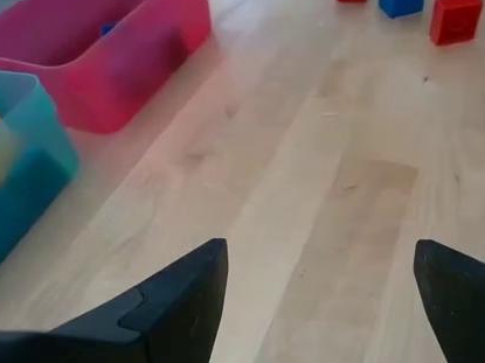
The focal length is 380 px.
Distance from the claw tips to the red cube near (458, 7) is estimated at 275 millimetres.
